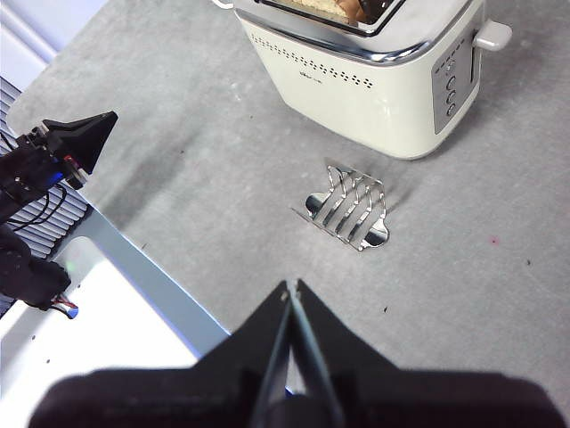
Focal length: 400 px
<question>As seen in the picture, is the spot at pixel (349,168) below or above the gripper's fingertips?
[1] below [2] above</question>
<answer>[2] above</answer>
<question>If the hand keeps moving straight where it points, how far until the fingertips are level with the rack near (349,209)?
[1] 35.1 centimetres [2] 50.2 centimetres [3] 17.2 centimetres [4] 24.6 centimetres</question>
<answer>[1] 35.1 centimetres</answer>
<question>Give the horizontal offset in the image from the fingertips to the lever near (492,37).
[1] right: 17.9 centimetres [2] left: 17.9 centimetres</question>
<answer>[1] right: 17.9 centimetres</answer>
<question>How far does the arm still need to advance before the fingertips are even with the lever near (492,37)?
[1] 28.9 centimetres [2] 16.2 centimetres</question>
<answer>[1] 28.9 centimetres</answer>
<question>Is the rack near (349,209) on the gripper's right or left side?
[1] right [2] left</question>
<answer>[1] right</answer>
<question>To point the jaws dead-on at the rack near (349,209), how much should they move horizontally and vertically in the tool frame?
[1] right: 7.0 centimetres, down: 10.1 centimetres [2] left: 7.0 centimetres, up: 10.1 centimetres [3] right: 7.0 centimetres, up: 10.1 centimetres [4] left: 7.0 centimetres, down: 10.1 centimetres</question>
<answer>[1] right: 7.0 centimetres, down: 10.1 centimetres</answer>
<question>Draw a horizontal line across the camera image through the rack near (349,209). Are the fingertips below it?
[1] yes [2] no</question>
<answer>[1] yes</answer>
